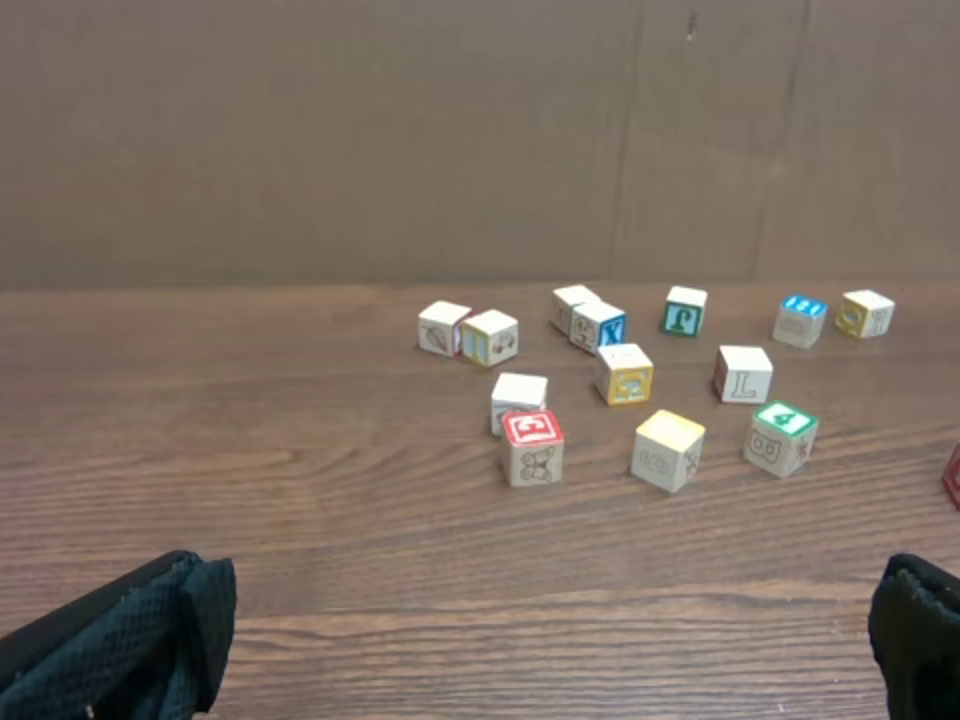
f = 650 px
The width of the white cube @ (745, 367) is 37 mm.
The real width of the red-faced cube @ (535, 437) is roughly 32 mm.
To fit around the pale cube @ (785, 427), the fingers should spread 36 mm.
